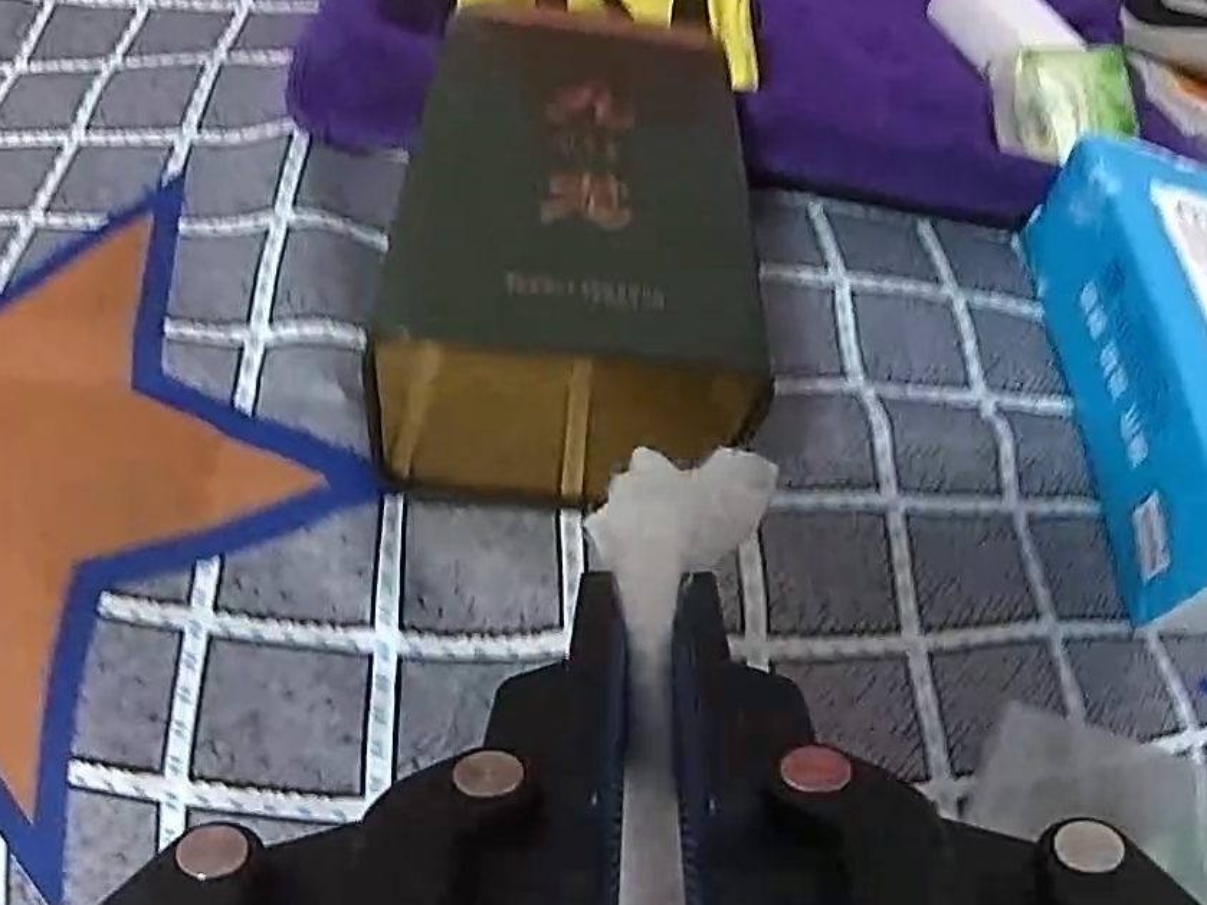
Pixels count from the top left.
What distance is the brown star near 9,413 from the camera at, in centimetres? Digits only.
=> 18.6
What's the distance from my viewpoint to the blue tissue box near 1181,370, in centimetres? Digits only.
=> 21.3
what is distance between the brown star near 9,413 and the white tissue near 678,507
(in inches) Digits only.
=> 7.0
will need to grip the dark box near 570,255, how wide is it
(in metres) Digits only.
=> 0.077
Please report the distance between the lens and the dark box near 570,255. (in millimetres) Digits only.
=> 174
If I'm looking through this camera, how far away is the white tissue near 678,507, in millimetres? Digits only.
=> 131
